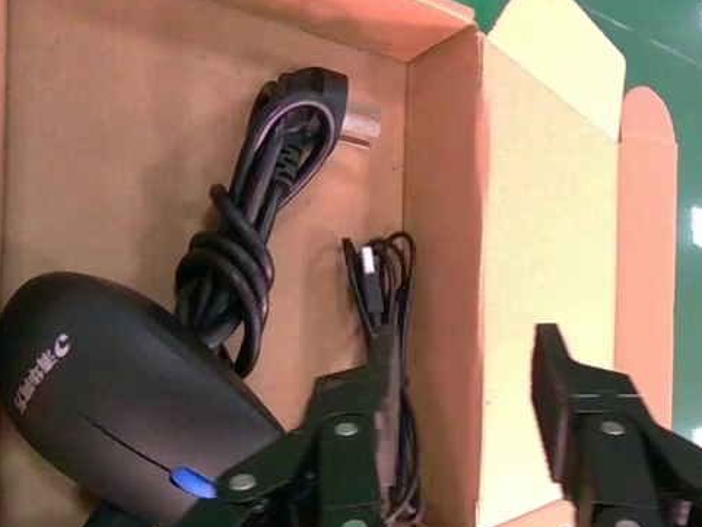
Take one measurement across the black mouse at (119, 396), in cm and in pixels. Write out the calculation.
Real size ≈ 5.7 cm
Edges: (57, 469), (180, 326)
Size in the image = sqrt((180 - 57)^2 + (469 - 326)^2) = 189 px
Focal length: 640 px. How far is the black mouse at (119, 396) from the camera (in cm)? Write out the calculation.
Depth = focal length * real size / size in the image = 640 * 5.7 / 189 = 19.3 cm
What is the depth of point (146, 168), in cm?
24.0
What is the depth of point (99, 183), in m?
0.231
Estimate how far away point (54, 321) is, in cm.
18.8
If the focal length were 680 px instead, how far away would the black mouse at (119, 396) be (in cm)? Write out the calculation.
Depth = focal length * real size / size in the image = 680 * 5.7 / 189 = 20.5 cm
